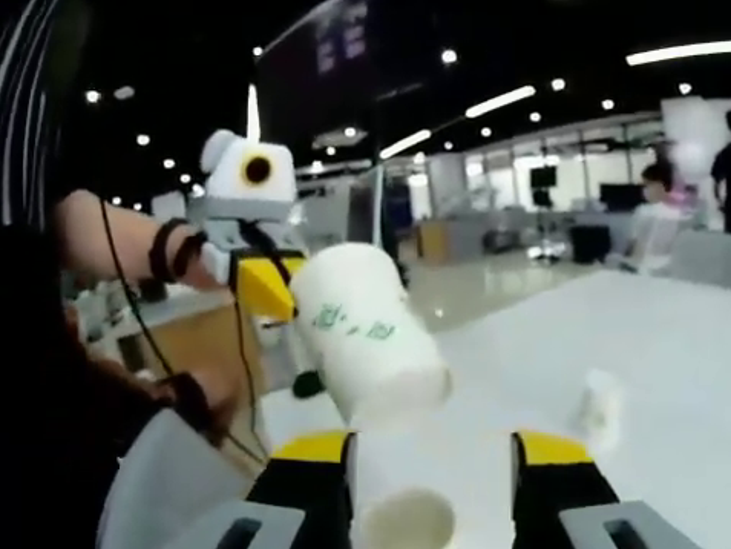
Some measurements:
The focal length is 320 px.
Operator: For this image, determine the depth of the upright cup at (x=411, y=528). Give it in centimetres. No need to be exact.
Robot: around 16 centimetres
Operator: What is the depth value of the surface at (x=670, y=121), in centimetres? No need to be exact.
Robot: around 272 centimetres
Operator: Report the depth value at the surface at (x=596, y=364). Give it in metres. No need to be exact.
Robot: around 0.44 metres
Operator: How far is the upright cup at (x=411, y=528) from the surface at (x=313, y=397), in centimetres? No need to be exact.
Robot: around 41 centimetres
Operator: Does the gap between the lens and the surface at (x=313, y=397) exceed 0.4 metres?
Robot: yes
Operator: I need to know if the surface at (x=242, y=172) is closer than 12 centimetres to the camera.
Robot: no
